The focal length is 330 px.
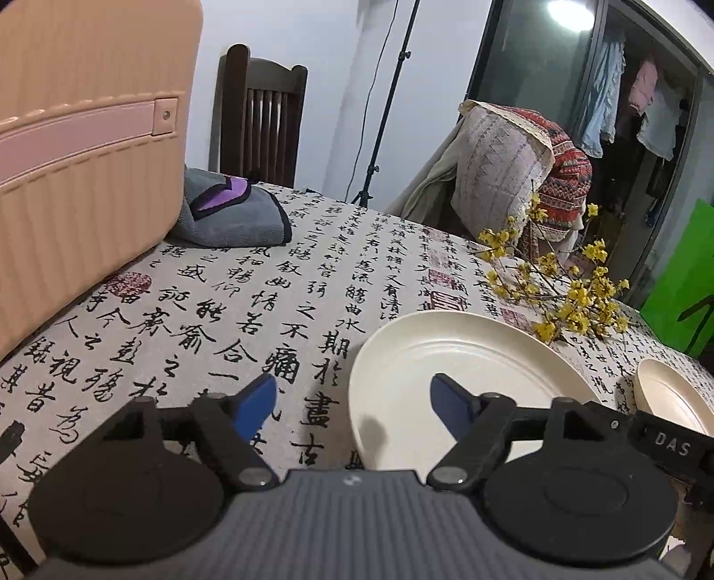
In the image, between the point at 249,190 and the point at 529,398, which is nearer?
the point at 529,398

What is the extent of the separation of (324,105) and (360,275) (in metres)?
1.225

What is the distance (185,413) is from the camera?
87mm

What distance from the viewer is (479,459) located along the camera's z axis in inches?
2.58

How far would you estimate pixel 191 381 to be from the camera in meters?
0.177

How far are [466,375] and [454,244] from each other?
0.292 meters

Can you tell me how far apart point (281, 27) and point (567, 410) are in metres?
0.931

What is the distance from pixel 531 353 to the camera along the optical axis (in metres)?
0.251

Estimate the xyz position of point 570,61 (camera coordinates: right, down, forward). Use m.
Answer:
(1.281, -1.396, 1.282)

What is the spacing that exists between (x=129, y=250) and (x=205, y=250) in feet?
0.274

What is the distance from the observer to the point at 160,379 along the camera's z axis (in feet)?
0.557

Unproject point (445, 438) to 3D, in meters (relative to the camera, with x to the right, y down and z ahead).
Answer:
(0.056, 0.087, 0.187)

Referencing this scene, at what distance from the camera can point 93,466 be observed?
1.95 inches

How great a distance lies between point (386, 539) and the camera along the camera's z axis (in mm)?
44

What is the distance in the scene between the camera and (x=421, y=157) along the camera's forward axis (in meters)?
1.579

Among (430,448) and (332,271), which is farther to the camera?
(332,271)

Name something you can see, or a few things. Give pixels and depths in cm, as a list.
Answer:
- pink suitcase (85, 147): 14.3 cm
